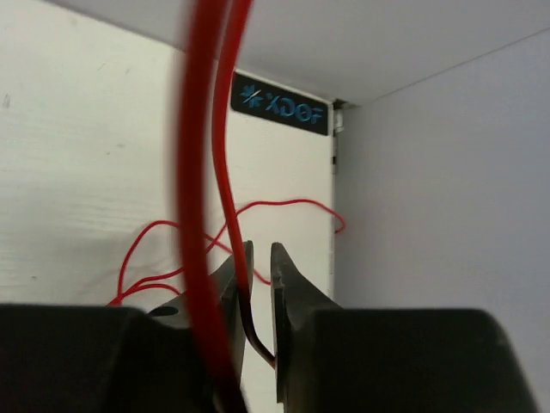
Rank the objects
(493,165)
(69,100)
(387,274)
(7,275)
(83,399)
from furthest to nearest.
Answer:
1. (387,274)
2. (493,165)
3. (69,100)
4. (7,275)
5. (83,399)

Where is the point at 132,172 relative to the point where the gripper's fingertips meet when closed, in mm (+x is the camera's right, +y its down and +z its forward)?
(-92, -43, 81)

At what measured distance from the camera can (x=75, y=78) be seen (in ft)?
0.701

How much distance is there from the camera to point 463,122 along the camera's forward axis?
0.899ft

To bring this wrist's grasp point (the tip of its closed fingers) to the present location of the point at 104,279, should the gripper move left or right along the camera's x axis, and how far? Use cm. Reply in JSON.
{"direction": "left", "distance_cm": 10.5}

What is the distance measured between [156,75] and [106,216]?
0.108 metres

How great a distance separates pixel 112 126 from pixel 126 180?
1.47 inches

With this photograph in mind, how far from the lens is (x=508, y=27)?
22.5cm

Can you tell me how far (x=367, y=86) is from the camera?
12.58 inches

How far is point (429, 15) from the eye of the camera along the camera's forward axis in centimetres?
21.8

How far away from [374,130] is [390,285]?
15.7 centimetres

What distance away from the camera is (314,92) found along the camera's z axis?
0.334 metres

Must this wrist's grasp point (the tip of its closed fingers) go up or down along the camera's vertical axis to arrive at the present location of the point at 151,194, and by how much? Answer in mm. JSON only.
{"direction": "up", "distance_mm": 29}

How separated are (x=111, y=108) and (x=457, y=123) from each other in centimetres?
26.8

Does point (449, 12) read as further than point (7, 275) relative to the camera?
Yes

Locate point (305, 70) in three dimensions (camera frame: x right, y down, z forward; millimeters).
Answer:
(26, -123, 292)

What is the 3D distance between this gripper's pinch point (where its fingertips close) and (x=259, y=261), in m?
0.139

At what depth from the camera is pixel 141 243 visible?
0.761ft

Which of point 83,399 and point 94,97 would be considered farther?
point 94,97

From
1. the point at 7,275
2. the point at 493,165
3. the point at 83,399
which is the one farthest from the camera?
the point at 493,165

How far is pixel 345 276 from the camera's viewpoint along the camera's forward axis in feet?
1.200

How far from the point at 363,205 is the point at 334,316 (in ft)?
1.086

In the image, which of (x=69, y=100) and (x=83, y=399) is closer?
(x=83, y=399)

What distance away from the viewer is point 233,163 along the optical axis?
27.6 centimetres

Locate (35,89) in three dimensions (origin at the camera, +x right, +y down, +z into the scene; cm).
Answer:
(-14.5, -7.3, 20.1)

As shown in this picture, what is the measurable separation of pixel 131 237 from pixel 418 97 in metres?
0.274

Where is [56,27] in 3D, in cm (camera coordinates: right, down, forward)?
(-13.7, -11.6, 20.9)
